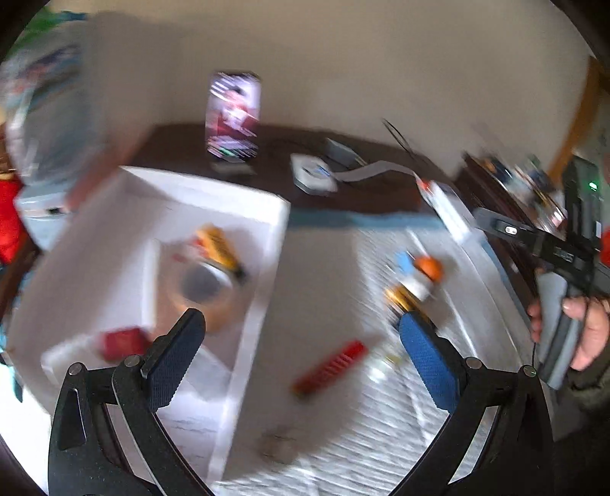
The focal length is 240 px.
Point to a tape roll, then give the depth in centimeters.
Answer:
[208,284], 17.5 centimeters

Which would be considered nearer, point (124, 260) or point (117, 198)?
point (124, 260)

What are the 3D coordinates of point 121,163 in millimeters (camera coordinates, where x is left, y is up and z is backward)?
(553, 263, -523)

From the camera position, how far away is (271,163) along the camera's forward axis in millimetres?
404

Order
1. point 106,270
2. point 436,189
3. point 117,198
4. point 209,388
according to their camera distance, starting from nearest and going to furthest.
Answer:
point 209,388 < point 106,270 < point 117,198 < point 436,189

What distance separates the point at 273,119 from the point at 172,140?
0.284 metres

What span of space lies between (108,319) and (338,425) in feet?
0.776

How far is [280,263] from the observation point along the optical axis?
0.264 m

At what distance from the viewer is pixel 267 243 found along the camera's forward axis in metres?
0.277

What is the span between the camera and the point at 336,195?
380 millimetres

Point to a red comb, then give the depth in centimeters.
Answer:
[330,366], 18.6 centimeters

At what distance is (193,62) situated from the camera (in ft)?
1.289

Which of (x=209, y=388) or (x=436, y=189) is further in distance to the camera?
(x=436, y=189)

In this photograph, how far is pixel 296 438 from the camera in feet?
0.480

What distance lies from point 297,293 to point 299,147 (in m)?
0.355

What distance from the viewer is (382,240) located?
331 mm

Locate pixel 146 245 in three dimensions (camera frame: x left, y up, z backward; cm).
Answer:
(18.2, 0.4, -23.1)

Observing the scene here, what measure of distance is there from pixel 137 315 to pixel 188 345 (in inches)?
5.65

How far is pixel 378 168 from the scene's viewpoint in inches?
15.58
